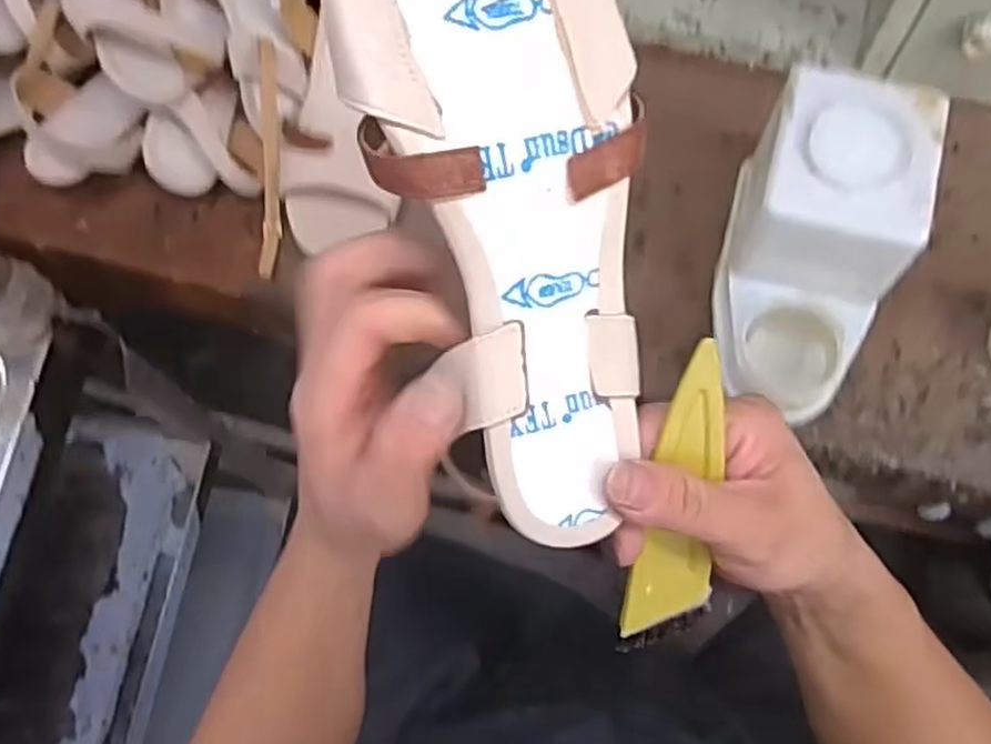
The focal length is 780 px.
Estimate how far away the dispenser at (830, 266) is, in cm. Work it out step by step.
Edge pixels: (878, 78), (793, 426)
Physical size across the view ≈ 23.4 cm
Size in the image = √((878 - 793)² + (426 - 78)²) = 358 px
Distance from the camera = focal length · physical size / size in the image = 780 · 23.4 / 358 = 51.0 cm
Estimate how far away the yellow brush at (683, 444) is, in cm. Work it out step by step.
Edge pixels: (706, 337), (645, 644)
Physical size across the view ≈ 12.1 cm
Size in the image = √((706 - 645)² + (644 - 337)²) = 313 px
Distance from the camera = focal length · physical size / size in the image = 780 · 12.1 / 313 = 30.2 cm
